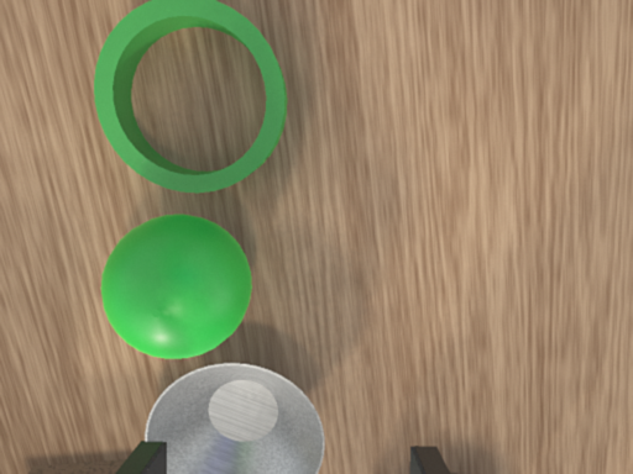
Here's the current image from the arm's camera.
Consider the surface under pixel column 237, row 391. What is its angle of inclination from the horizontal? Roughly 0°.
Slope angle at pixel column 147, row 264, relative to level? Roughly 36°.
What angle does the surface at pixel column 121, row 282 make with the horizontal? Roughly 35°.
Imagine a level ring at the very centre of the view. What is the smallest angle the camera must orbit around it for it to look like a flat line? Roughly 77°.
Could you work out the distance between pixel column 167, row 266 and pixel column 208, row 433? Roughly 14 centimeters.
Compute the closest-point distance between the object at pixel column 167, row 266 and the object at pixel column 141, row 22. Roughly 1 centimeter.
